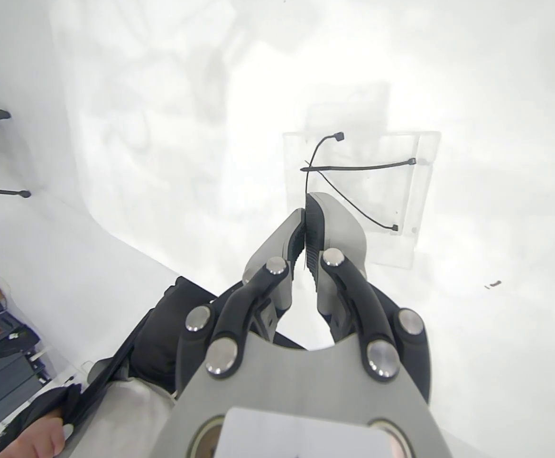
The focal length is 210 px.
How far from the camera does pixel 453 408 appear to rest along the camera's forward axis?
0.233 metres

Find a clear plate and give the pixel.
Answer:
[404,242]

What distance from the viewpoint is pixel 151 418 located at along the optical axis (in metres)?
0.634

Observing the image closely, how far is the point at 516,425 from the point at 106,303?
245.2 cm

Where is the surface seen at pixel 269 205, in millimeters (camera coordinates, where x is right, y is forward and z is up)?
(-6, 208, 24)

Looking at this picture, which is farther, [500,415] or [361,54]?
[500,415]

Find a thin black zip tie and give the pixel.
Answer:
[314,154]

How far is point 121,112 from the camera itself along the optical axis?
0.232 m

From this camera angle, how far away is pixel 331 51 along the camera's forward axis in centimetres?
13.0

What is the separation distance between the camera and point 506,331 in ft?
0.553

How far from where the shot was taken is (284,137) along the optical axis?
171 mm

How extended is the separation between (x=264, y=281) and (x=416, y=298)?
0.586 ft

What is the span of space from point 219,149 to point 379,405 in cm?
20.7

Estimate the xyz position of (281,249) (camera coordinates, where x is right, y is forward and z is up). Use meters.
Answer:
(0.002, 0.095, -0.008)

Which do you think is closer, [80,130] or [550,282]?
[550,282]

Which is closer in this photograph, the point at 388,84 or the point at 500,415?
the point at 388,84

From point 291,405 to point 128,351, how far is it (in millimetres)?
825

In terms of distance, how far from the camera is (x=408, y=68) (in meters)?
0.116

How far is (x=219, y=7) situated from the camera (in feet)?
0.481
